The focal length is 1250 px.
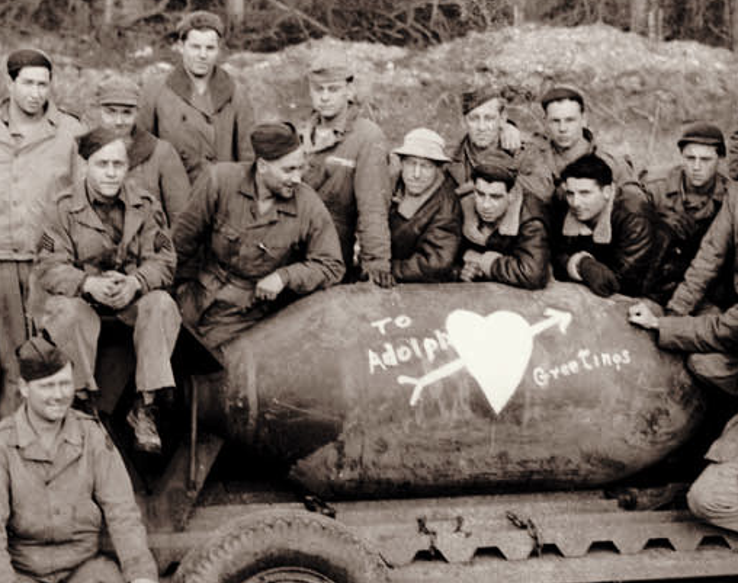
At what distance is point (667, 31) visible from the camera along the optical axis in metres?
22.7

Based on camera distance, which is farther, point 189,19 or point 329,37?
point 329,37

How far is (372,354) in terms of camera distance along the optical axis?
18.5 ft

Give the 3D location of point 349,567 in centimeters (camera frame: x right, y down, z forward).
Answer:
(-8, 111, 504)

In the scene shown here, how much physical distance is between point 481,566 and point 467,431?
62 centimetres

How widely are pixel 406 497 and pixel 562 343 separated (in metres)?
1.02

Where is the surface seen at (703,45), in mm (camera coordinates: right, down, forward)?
(5768, -4230, 21366)

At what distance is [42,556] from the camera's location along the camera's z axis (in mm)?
4893

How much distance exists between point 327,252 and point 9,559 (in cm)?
202

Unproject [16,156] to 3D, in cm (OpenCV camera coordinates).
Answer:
(-197, -76, 709)

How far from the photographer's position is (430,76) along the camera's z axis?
63.9ft

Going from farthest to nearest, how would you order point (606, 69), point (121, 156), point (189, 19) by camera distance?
point (606, 69) → point (189, 19) → point (121, 156)

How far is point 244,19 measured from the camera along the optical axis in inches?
897

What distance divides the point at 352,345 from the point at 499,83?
14.0 metres

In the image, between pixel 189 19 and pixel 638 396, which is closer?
pixel 638 396

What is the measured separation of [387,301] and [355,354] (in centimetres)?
34

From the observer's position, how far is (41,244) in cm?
566

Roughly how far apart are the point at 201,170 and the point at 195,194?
117cm

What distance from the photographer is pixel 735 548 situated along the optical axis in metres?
5.64

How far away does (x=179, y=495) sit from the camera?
560 cm

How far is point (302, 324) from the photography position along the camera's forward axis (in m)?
5.73

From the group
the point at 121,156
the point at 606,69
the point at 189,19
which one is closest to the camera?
the point at 121,156

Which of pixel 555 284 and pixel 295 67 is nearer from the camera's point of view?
pixel 555 284
